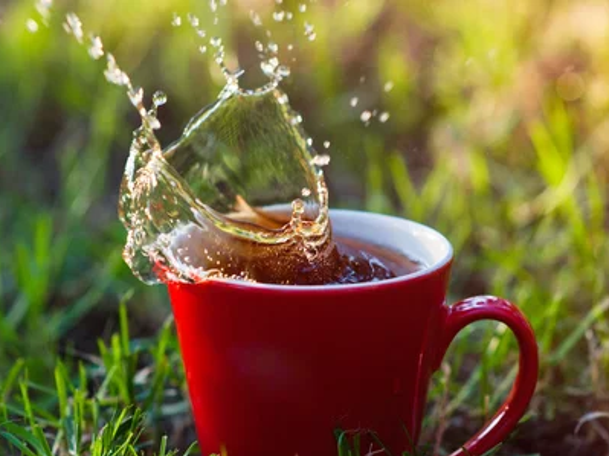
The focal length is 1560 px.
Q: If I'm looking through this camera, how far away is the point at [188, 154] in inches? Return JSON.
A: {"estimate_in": 20.4}
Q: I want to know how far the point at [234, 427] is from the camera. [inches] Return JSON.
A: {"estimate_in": 18.5}
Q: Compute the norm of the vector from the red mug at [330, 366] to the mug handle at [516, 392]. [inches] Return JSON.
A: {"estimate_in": 2.6}
